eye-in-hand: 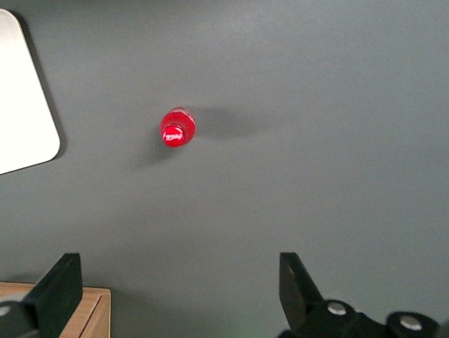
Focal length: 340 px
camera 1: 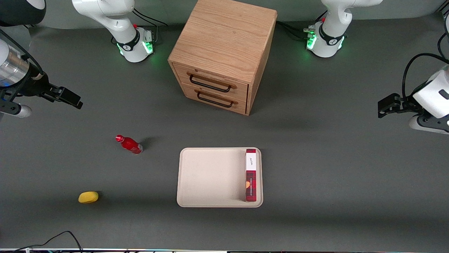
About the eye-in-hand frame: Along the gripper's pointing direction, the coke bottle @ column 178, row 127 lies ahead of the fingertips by 0.294 m.
